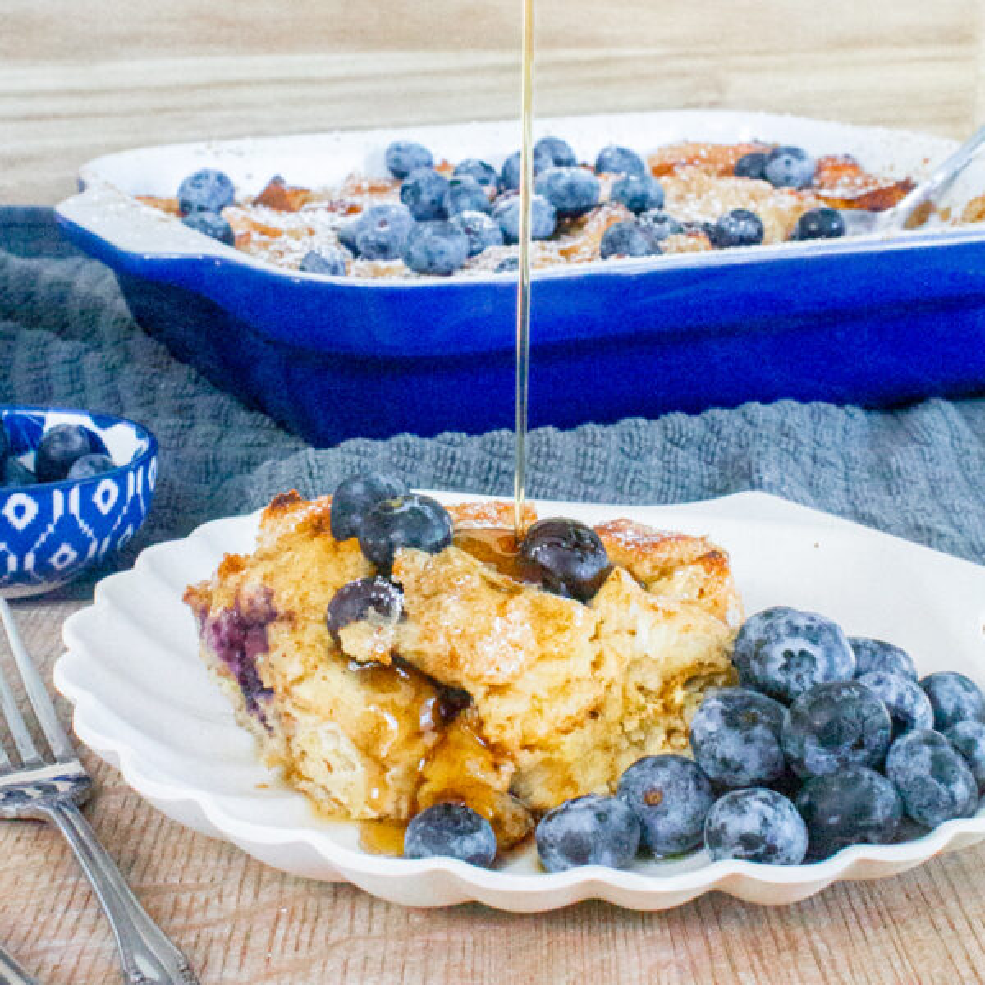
The blueberry @ <792, 652> lies at roughly 31 cm from the camera.
In camera coordinates, the french toast bake @ <567, 230> has a depth of 51 cm.
The span of the blueberry @ <792, 652> from edge to edge is 2 cm.
Taking depth into account, the blueberry @ <792, 652> and the french toast bake @ <567, 230> are 22 cm apart.
